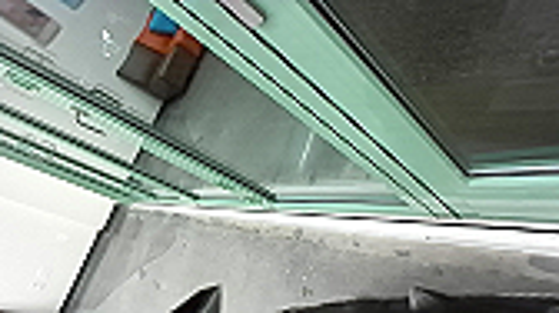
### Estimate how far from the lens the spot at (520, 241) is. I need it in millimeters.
Roughly 838 mm.

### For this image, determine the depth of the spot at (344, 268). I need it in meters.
I'd say 1.22 m.

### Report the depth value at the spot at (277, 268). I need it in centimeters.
About 150 cm from the camera.

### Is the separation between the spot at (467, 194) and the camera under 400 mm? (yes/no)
No

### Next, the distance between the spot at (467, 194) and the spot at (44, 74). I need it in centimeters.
It comes to 143 cm.

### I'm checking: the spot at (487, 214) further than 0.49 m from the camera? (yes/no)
Yes

